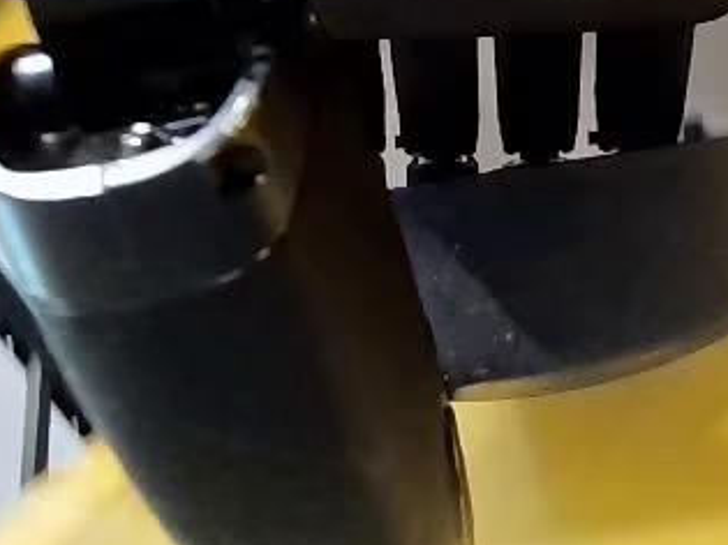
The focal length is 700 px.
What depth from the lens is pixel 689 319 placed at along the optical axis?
3.69 inches

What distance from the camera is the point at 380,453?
6.8 centimetres

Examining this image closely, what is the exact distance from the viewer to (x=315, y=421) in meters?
0.06

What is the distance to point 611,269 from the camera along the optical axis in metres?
0.09

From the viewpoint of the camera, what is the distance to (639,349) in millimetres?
93

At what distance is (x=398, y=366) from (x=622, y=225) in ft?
0.14

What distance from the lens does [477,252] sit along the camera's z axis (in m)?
0.10

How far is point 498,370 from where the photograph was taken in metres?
0.09

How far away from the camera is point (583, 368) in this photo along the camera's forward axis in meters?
0.09

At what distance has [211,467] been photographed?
65 mm

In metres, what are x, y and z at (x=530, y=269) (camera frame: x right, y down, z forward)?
(0.023, -0.001, 0.095)

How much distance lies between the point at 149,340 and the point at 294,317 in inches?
0.44

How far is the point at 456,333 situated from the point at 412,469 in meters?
0.03

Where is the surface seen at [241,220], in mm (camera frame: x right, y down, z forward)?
(-9, -4, 54)

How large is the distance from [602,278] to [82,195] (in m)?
0.07

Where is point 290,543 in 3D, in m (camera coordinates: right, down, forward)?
(-0.007, 0.026, 0.071)

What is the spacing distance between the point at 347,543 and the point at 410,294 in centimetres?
2.5
